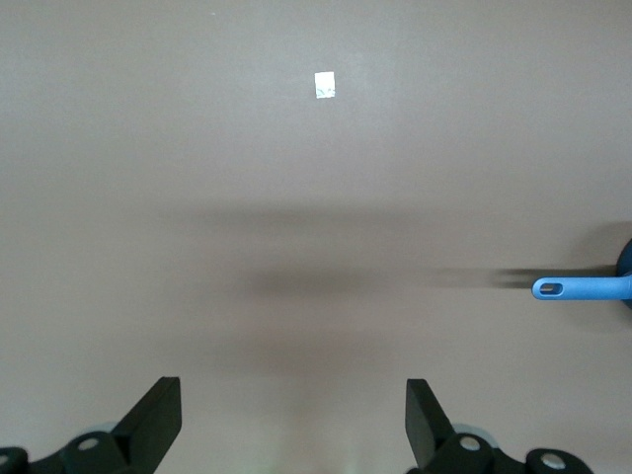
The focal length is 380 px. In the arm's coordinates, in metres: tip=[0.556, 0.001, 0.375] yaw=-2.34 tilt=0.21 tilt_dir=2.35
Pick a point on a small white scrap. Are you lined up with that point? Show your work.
Small white scrap: pixel (324, 85)
Going straight down, the gripper lands at: (312, 205)
Error right in the image ~ 0.019 m
Error up in the image ~ 0.156 m
Image right, in the arm's axes = (cos(yaw), sin(yaw)) = (cos(-2.34), sin(-2.34)) = (-0.696, -0.718)
Image up, in the arm's axes = (-sin(yaw), cos(yaw)) = (0.718, -0.696)
Move = error right * image right + error up * image up = 0.019 * (-0.696, -0.718) + 0.156 * (0.718, -0.696) = (0.099, -0.122) m
Goal = tip + move = (0.556, 0.001) + (0.099, -0.122) = (0.655, -0.121) m
Distance to move = sqrt(0.099**2 + (-0.122)**2) = 0.157 m
Lined up (within 0.02 m)? 0.157 >= 0.02, so no
